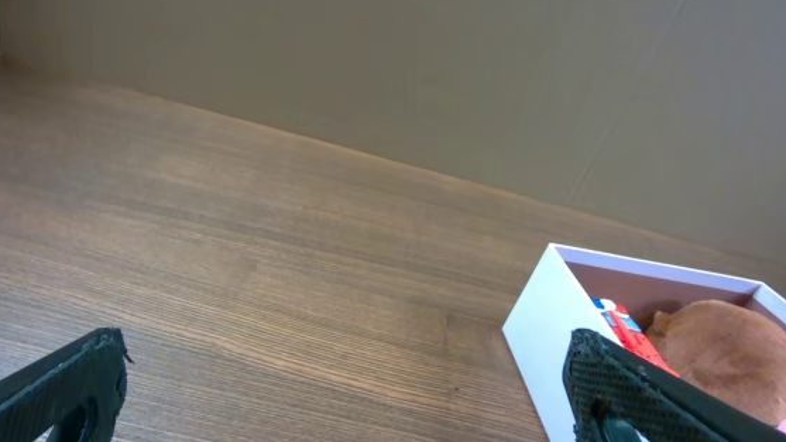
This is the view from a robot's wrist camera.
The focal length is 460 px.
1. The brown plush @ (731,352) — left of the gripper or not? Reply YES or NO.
NO
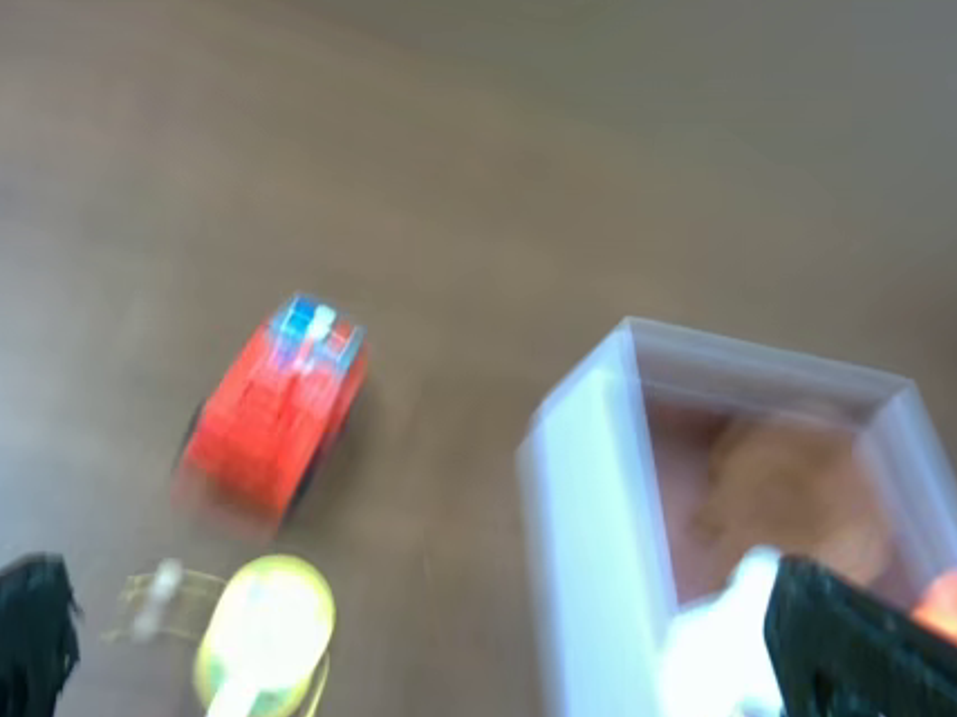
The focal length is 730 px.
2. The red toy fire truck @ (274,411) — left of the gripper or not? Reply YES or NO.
YES
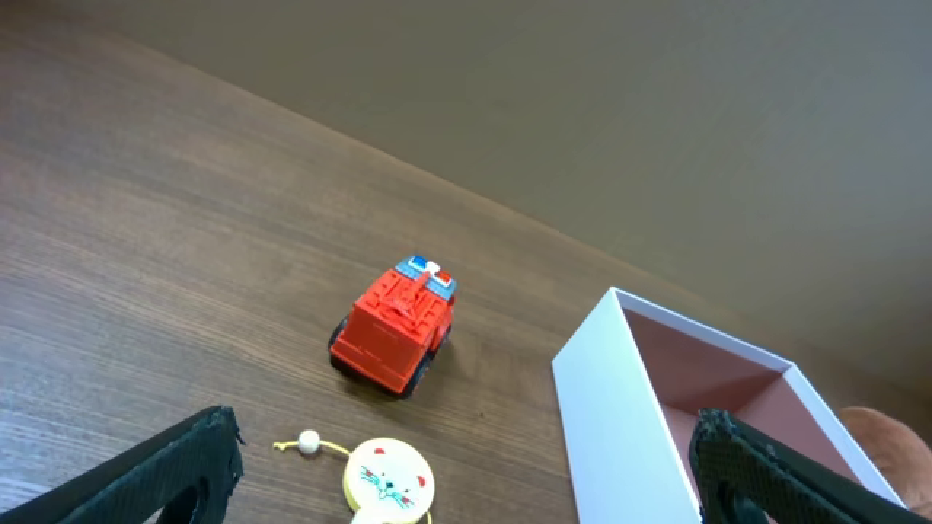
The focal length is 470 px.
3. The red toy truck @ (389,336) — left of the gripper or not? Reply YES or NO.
YES
